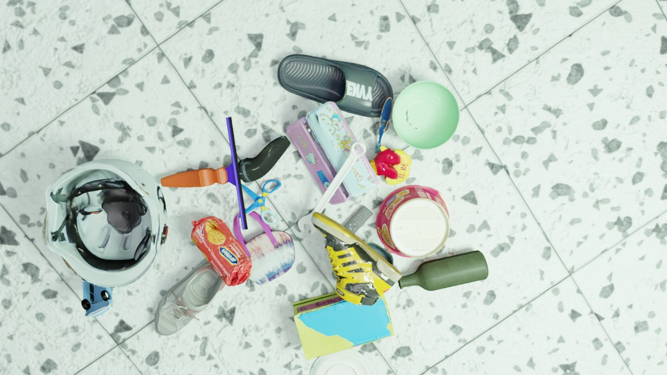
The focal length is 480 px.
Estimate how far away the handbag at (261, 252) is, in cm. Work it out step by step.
Opposite edges: (253, 211), (275, 278)
Actual size ≈ 16.3 cm
Size in the image = √((275 - 253)² + (278 - 211)²) = 71 px
Depth = focal length × actual size / size in the image = 480 × 16.3 / 71 = 110.2 cm
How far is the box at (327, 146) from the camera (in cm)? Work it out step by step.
Opposite edges: (308, 112), (357, 196)
Actual size ≈ 21.5 cm
Size in the image = √((357 - 308)² + (196 - 112)²) = 97 px
Depth = focal length × actual size / size in the image = 480 × 21.5 / 97 = 106.4 cm
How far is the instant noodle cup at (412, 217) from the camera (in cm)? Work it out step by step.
Opposite edges: (376, 222), (449, 222)
Actual size ≈ 17.0 cm
Size in the image = 449 - 376 = 73 px
Depth = focal length × actual size / size in the image = 480 × 17.0 / 73 = 111.8 cm
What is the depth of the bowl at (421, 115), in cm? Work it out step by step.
Opposite edges: (426, 80), (426, 149)
Actual size ≈ 15.4 cm
Size in the image = 149 - 80 = 69 px
Depth = focal length × actual size / size in the image = 480 × 15.4 / 69 = 107.1 cm
